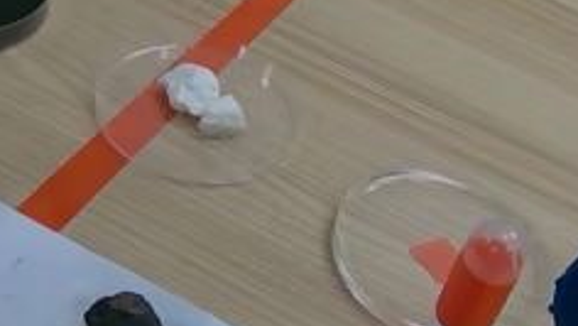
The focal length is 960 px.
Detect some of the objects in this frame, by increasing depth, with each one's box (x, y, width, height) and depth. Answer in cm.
- red plastic object: [411, 238, 47, 49], 40.4 cm
- clear petri dish: [93, 44, 203, 142], 41.5 cm
- white chunk: [198, 96, 49, 44], 42.0 cm
- white chunk: [159, 64, 61, 54], 42.3 cm

